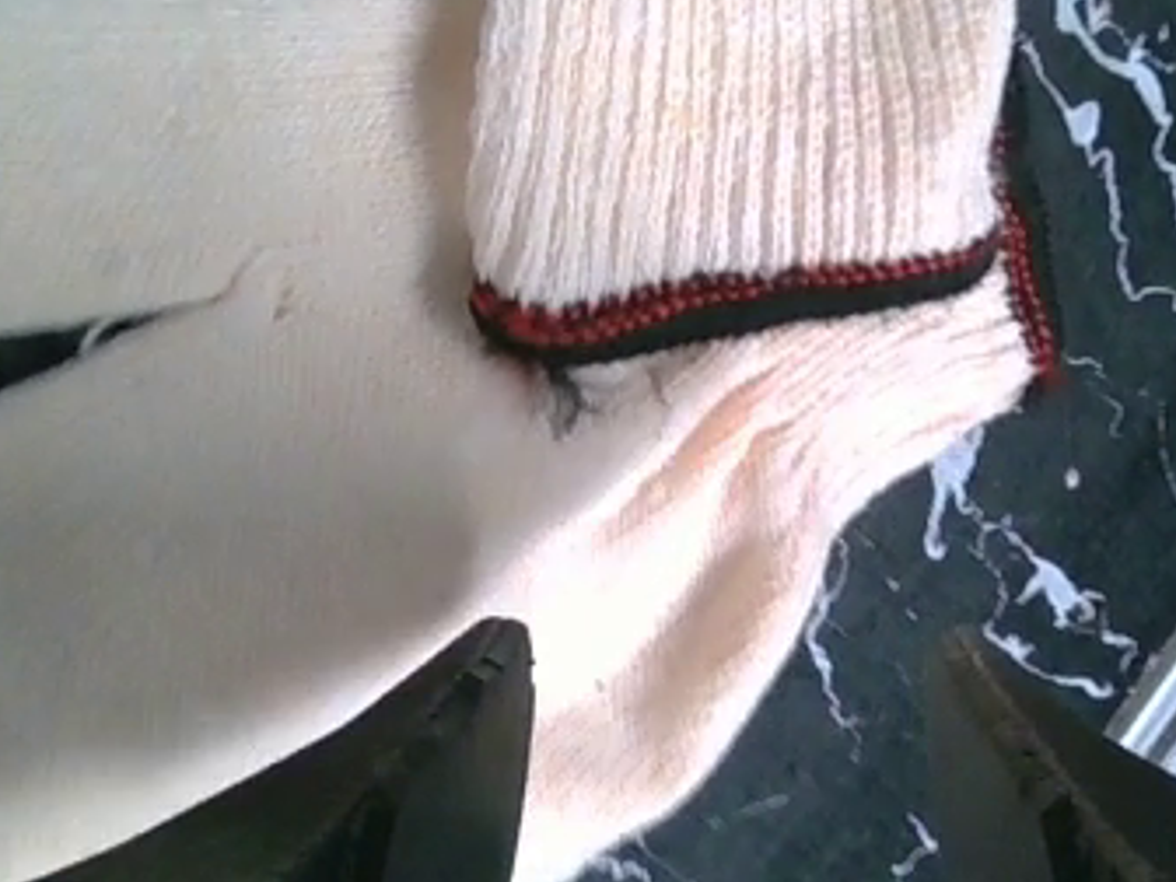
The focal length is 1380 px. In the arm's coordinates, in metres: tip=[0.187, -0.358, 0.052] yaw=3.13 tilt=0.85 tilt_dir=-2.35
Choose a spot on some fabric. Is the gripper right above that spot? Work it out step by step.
Fabric: at (47, 617)
Where the gripper would land: (598, 584)
Gap right in the picture ≈ -0.059 m
Gap up in the picture ≈ 0.007 m (measured parallel to the ground, though from here the point appears below the landing spot)
Picture right, in the arm's axes = (cos(yaw), sin(yaw)) = (cos(3.13), sin(3.13)) = (-1.000, 0.012)
Picture up, in the arm's axes = (-sin(yaw), cos(yaw)) = (-0.012, -1.000)
Move = gap right · picture right + gap up · picture up = -0.059 · (-1.000, 0.012) + 0.007 · (-0.012, -1.000) = (0.059, -0.008) m
Goal = tip + move = (0.187, -0.358) + (0.059, -0.008) = (0.246, -0.366) m
Length of the move = √(0.059² + (-0.008)²) = 0.060 m
Lined up (within 0.02 m)? 0.060 ≥ 0.02, so no
